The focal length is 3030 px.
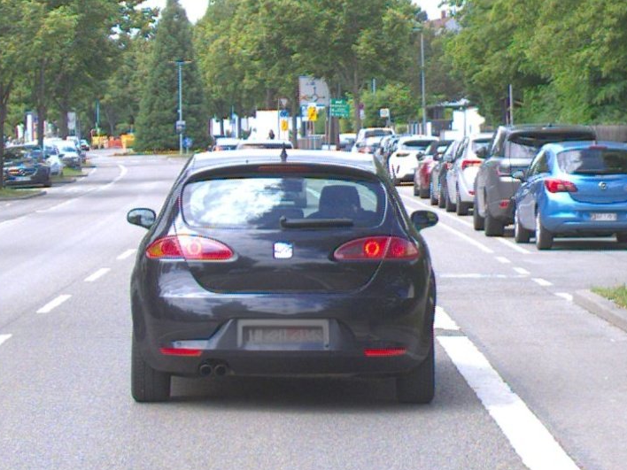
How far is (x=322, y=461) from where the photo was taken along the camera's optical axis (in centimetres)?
1451

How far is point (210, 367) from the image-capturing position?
16.1 metres

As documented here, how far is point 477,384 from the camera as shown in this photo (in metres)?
18.7

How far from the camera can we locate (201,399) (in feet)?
57.3

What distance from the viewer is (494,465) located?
1428 centimetres

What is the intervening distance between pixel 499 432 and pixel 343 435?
32.8 inches

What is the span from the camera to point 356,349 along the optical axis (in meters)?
16.1

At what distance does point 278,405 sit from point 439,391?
1186 millimetres

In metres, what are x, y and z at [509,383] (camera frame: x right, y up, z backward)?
(1.22, -0.92, -18.93)

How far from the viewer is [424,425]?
1618cm

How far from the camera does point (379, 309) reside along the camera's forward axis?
54.0ft

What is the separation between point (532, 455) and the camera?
1472 cm

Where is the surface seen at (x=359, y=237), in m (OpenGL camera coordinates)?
(0.24, -0.01, -16.13)

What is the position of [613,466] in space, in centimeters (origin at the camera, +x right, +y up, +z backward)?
(140, -108, -1425)
